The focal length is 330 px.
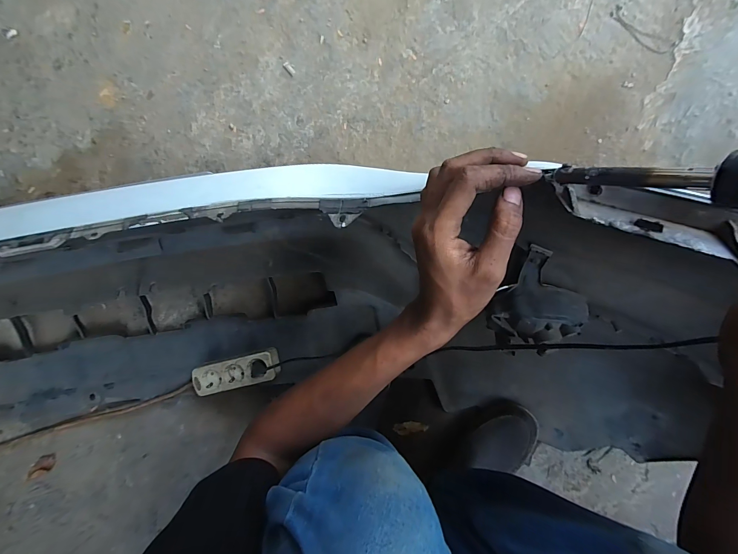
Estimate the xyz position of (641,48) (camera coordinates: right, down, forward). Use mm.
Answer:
(501, -420, 599)

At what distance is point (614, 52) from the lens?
1.970 feet

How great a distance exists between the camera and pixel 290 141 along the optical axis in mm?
628

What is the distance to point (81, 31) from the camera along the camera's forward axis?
63.2 cm

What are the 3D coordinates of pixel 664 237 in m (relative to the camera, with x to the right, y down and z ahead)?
(0.196, -0.027, 0.217)

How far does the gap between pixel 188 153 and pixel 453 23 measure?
558 millimetres

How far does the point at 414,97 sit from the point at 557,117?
268 mm

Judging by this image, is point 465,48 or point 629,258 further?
point 465,48

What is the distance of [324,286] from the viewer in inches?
23.92

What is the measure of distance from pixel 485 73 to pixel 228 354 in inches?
28.85

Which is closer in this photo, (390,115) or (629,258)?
(629,258)

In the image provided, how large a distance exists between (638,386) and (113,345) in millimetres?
969

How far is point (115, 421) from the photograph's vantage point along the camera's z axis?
2.200 feet

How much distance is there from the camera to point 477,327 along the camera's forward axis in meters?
0.599

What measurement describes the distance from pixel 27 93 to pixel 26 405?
0.622m

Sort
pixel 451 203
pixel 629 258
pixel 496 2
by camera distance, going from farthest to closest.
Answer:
pixel 496 2 > pixel 629 258 > pixel 451 203

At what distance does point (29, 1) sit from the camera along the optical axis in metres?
0.632

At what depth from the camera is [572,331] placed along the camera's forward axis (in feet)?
1.466

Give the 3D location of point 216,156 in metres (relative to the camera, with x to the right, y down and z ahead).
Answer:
(-0.294, -0.233, 0.630)

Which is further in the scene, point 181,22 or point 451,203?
point 181,22

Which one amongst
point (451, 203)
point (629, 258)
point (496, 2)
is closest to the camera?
point (451, 203)

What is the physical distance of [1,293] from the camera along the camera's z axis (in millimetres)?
624

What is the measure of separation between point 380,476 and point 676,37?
2.879 ft
